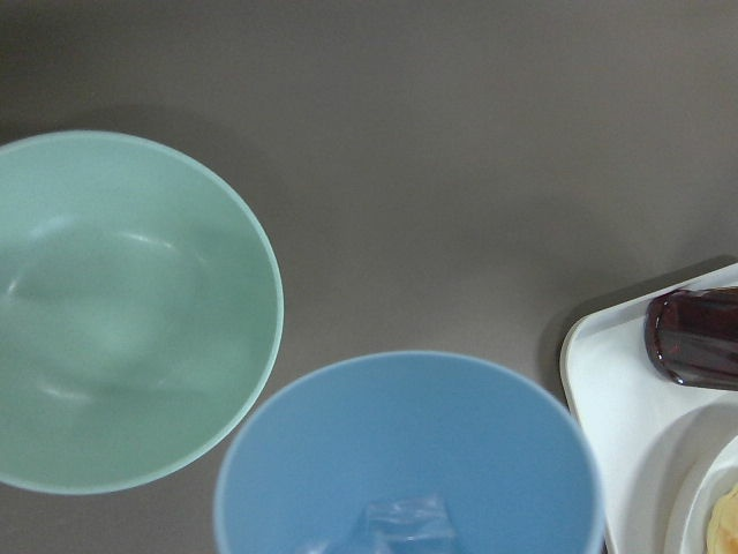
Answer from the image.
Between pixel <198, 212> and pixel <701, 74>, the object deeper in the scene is pixel <701, 74>.
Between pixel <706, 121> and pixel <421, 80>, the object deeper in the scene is pixel <706, 121>.
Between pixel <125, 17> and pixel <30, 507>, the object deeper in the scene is pixel <125, 17>.
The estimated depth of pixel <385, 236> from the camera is 31.7 centimetres.
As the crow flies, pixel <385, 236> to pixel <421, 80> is 11.2 centimetres.
